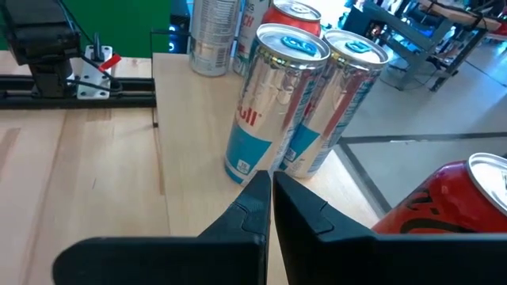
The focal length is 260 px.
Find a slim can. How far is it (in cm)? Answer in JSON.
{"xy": [289, 55], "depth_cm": 15.9}
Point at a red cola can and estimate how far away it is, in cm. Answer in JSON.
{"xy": [456, 204], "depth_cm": 13.1}
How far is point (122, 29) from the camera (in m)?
1.279
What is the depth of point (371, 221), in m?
0.249
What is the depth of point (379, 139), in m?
2.096
